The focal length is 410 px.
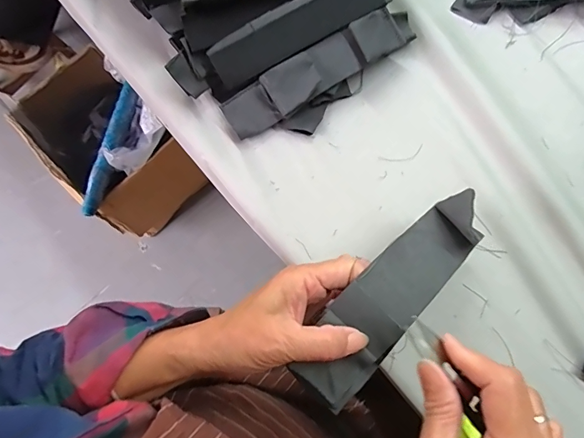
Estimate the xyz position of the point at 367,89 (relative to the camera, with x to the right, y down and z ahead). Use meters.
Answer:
(0.081, -0.139, 0.425)

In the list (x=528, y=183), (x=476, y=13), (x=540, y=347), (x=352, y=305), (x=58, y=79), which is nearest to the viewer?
(x=352, y=305)

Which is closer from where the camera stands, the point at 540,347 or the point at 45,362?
the point at 45,362

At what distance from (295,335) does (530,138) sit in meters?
0.31

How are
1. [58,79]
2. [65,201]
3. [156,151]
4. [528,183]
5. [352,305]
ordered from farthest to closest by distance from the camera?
[65,201], [58,79], [156,151], [528,183], [352,305]

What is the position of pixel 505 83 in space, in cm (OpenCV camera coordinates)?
(22.3, -14.2, 40.2)

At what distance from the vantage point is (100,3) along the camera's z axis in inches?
19.51

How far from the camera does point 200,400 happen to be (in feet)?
1.15

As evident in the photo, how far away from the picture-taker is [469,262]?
35.8cm

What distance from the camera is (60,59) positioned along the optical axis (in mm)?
1284

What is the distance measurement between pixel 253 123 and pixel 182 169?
0.68 metres

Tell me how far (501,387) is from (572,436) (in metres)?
0.17

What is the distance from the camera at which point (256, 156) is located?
41.6 centimetres

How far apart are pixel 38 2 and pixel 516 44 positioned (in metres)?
1.14

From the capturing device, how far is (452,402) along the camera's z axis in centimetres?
22.2

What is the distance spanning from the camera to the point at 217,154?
1.374 feet

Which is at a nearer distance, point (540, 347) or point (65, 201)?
point (540, 347)

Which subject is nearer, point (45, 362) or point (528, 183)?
point (45, 362)

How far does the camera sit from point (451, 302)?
350 mm

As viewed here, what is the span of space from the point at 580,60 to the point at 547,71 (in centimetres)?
3.8

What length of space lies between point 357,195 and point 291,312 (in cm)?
16.3

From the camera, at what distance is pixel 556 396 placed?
0.31m

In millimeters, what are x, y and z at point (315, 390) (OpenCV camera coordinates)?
(15, 108, 259)
